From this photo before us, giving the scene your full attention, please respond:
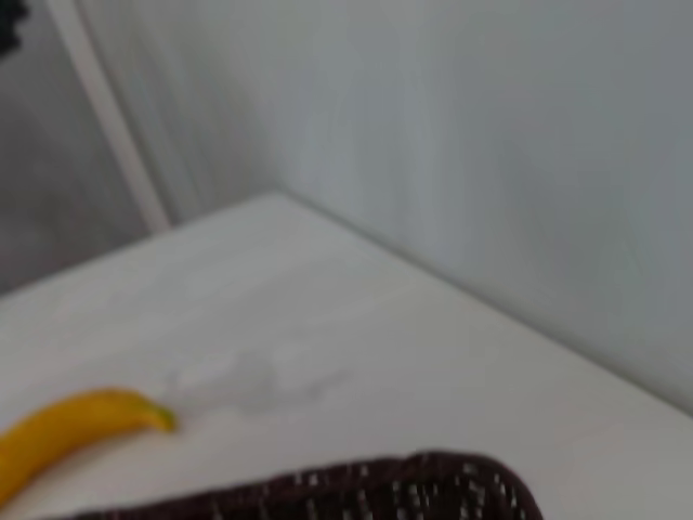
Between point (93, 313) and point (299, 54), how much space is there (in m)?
0.376

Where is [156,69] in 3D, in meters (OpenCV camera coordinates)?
(-0.340, -0.330, 1.138)

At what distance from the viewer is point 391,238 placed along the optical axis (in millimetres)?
689

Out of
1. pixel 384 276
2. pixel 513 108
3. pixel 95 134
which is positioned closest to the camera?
pixel 513 108

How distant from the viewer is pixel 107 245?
1500 mm

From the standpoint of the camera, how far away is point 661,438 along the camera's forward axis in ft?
1.425

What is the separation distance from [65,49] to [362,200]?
36.44 inches

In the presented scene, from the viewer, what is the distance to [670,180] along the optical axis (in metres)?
0.364

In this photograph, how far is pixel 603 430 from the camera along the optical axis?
45.0cm

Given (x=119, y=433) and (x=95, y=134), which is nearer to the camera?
(x=119, y=433)

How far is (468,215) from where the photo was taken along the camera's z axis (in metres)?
0.544

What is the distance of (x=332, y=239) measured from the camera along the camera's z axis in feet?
2.617

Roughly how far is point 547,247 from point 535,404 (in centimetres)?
11.6

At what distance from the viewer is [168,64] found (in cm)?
107.7

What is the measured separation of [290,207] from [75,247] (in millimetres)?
784

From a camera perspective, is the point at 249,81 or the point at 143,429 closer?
the point at 143,429

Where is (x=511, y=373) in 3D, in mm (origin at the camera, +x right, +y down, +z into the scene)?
(124, 88, 519)

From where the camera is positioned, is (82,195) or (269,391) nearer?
(269,391)

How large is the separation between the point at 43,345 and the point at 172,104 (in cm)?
56.0

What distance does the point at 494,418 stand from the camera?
1.578ft

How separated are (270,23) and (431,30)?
0.281 metres

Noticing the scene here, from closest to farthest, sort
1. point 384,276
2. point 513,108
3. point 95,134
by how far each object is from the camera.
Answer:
point 513,108
point 384,276
point 95,134

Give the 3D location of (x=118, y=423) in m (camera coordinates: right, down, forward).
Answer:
(-0.196, 0.134, 0.550)
